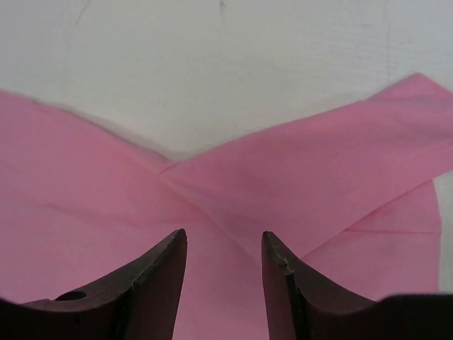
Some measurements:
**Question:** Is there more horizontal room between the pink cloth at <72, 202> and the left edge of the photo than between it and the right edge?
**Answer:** No

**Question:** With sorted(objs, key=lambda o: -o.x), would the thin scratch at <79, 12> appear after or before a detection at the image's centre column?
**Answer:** After

